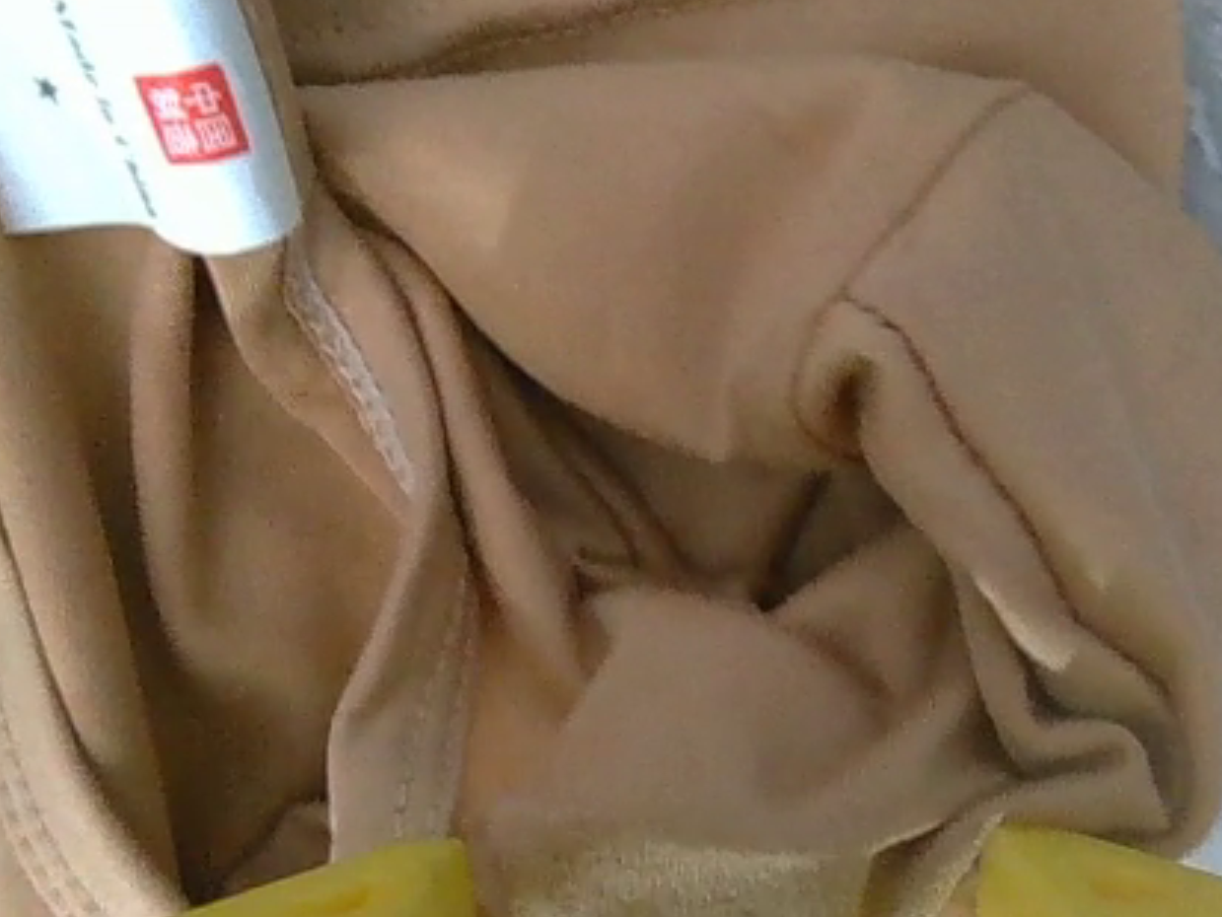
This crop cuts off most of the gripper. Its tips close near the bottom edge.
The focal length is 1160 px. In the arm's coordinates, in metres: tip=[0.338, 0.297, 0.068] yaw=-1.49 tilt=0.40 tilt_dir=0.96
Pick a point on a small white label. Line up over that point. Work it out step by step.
Small white label: at (113, 93)
Spot straight below the gripper: (727, 888)
Error right in the picture ~ -0.055 m
Error up in the picture ~ 0.066 m
Picture right, in the arm's axes = (cos(yaw), sin(yaw)) = (cos(-1.49), sin(-1.49)) = (0.081, -0.997)
Picture up, in the arm's axes = (-sin(yaw), cos(yaw)) = (0.997, 0.081)
Move = error right * picture right + error up * picture up = -0.055 * (0.081, -0.997) + 0.066 * (0.997, 0.081) = (0.061, 0.060) m
Target = tip + move = (0.338, 0.297) + (0.061, 0.060) = (0.399, 0.357) m
Length of the move = sqrt(0.061**2 + 0.060**2) = 0.086 m
Already lined up (within 0.02 m)? 0.086 >= 0.02, so no
